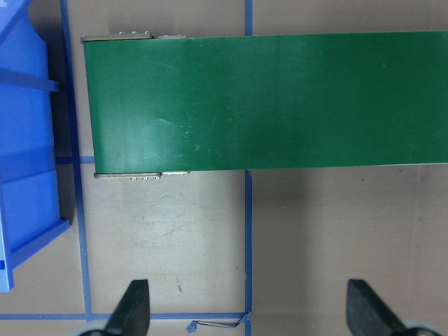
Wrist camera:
To center the gripper on the blue bin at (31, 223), go left or right? left
With 100 millimeters more along my pointing direction, would I still be short of the blue bin? yes
